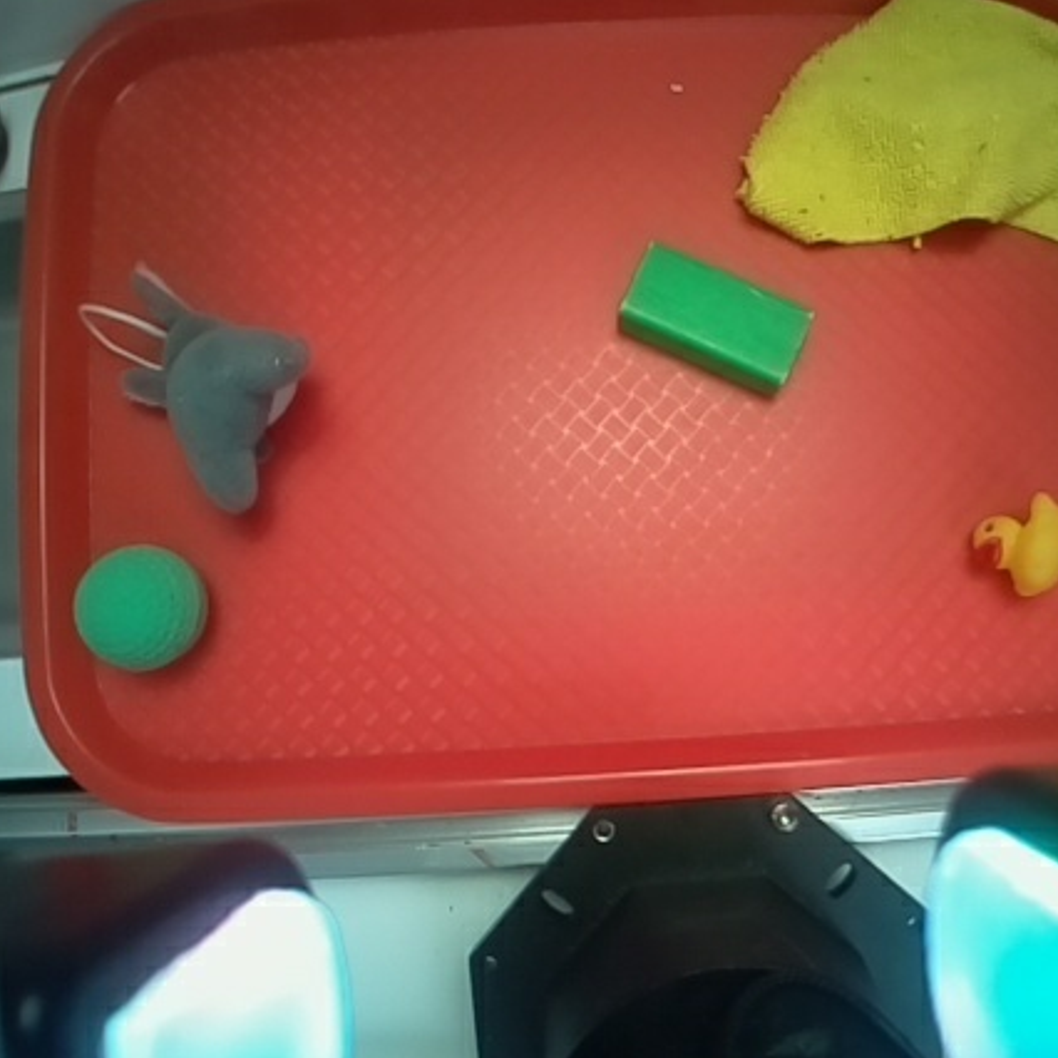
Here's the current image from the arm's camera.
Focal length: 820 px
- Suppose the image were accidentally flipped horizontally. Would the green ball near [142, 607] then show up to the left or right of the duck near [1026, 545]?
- right
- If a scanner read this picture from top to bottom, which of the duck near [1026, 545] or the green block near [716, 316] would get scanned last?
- the duck
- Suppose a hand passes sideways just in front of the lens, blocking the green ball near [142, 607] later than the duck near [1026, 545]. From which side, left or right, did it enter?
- right
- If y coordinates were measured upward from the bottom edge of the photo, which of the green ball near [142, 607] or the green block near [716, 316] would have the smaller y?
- the green ball
